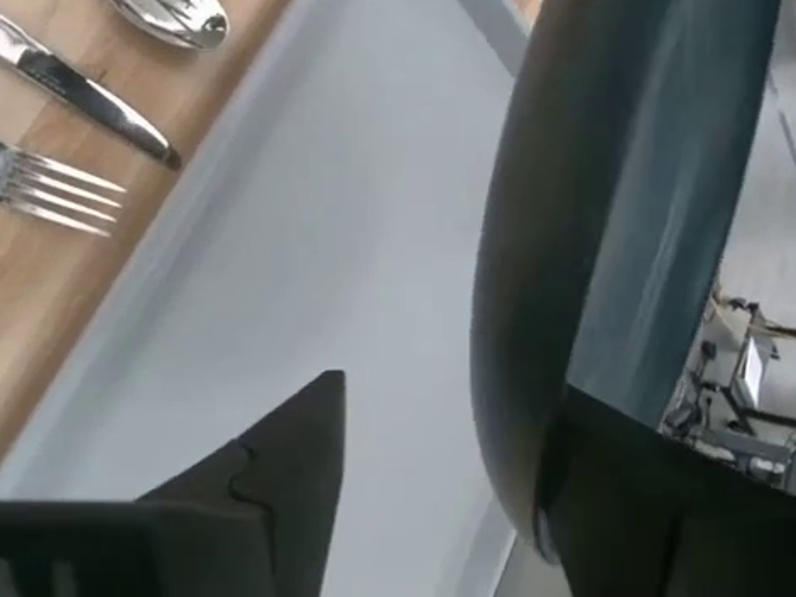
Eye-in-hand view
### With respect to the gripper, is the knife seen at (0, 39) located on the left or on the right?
left

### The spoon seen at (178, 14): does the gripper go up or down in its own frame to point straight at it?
up

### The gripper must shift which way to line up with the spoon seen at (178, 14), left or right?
left

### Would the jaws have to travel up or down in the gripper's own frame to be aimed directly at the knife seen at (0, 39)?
up

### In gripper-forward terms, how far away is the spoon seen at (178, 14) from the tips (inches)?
7.0in

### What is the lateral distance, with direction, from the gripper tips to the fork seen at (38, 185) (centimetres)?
left: 15.3cm

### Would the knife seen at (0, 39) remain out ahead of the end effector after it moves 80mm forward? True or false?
true

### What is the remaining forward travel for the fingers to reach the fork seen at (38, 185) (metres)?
0.134m

